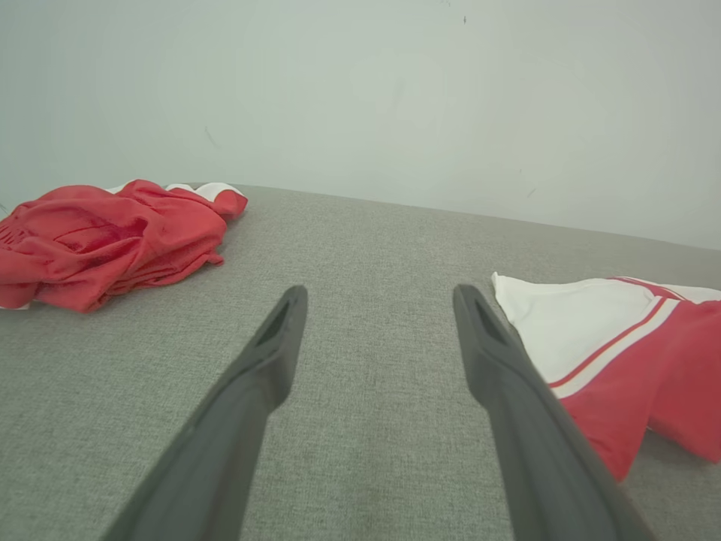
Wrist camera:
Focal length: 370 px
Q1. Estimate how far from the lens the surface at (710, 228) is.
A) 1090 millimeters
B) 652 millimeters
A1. B

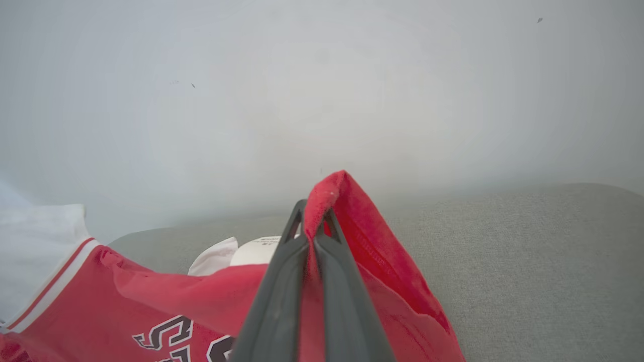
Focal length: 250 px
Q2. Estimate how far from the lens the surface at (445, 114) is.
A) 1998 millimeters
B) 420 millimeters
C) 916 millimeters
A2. B

